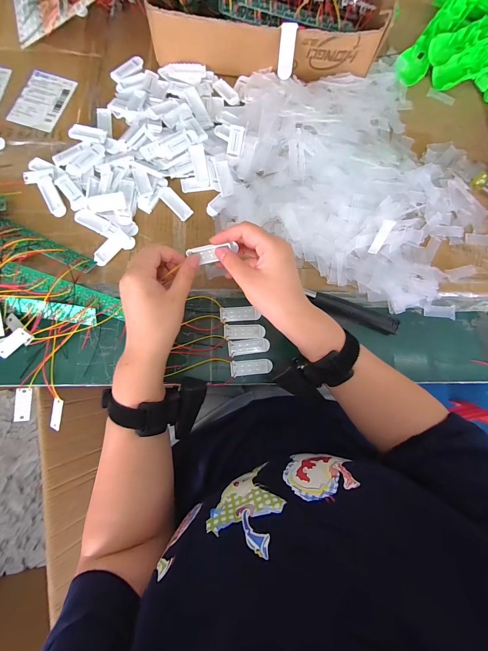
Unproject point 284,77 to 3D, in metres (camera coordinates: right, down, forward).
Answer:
(0.061, -0.371, 0.412)

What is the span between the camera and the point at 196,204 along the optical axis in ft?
1.369

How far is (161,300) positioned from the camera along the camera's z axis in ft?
0.922

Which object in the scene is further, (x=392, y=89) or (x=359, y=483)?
(x=392, y=89)

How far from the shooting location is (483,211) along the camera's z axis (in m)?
0.448

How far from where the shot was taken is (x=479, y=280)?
17.05 inches

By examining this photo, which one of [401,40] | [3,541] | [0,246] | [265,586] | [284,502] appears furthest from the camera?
[3,541]

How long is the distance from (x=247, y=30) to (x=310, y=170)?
0.740ft

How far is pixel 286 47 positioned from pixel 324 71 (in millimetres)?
88

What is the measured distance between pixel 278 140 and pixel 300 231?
5.64 inches

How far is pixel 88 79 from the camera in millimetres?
444

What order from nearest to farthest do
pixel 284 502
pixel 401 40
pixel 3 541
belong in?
pixel 284 502
pixel 401 40
pixel 3 541

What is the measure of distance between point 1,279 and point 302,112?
46.4cm

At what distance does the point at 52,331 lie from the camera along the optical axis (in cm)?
36.9

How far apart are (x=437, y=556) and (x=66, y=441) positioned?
657mm

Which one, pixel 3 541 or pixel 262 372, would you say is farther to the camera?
pixel 3 541

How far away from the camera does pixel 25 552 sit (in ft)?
2.949

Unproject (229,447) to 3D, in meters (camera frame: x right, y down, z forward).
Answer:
(-0.021, 0.178, 0.404)

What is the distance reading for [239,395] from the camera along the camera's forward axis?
0.521 m

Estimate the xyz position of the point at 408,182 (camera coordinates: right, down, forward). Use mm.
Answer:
(244, -212, 410)

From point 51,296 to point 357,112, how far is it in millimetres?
539

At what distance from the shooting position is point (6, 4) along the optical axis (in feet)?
1.492

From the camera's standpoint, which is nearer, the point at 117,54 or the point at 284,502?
the point at 284,502
